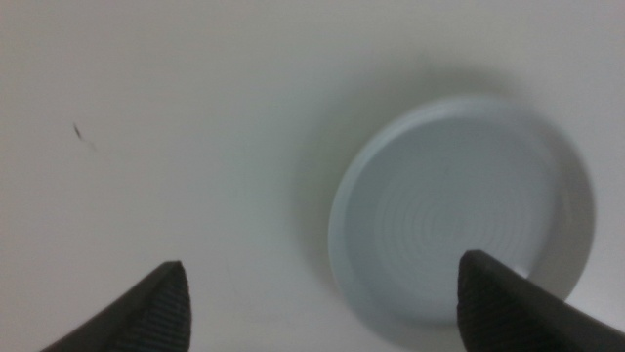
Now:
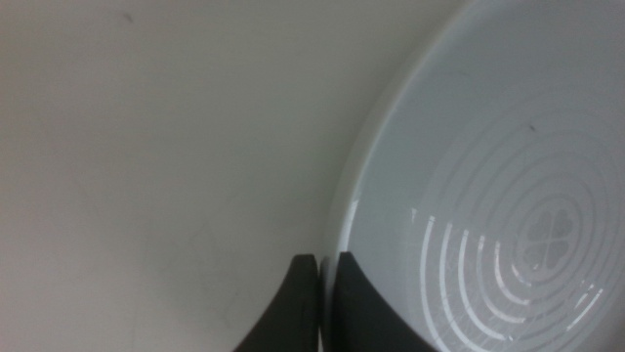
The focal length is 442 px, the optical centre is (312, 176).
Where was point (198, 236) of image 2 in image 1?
[525, 79]
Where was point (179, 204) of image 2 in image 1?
[523, 62]
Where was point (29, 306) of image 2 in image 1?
[459, 82]
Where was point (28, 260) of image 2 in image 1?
[466, 64]
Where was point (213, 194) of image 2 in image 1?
[536, 63]
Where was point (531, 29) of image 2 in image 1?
out of view
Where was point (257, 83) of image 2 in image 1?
[567, 23]
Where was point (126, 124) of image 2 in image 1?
[517, 24]
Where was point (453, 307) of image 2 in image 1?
out of view
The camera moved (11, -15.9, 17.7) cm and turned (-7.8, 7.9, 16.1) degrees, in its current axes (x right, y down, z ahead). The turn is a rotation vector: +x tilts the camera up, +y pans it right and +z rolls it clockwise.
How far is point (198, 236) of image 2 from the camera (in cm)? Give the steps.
Same point in image 1: (525, 79)
Lens distortion: small
Corrected for the turn = (525, 79) rotated by (7.8, -7.9, -16.1) degrees = (420, -27)
Parallax in y = -27 − 236 = -263 px
Pixels from centre = -27 − 176 = -203 px
Depth = (focal length × move down − pixels from centre × move ahead) / parallax = (442 × (-15.9) − (-203) × 17.7) / (-263) = (-7027.8 − (-3593.1)) / (-263) = -3434.7 / (-263) = 13.1 cm
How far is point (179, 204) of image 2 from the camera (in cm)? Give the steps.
Same point in image 1: (523, 62)
Lens distortion: small
Corrected for the turn = (523, 62) rotated by (7.8, -7.9, -16.1) degrees = (415, -44)
Parallax in y = -44 − 204 = -248 px
Pixels from centre = -44 − 176 = -220 px
Depth = (focal length × move down − pixels from centre × move ahead) / parallax = (442 × (-15.9) − (-220) × 17.7) / (-248) = (-7027.8 − (-3894)) / (-248) = -3133.8 / (-248) = 12.6 cm
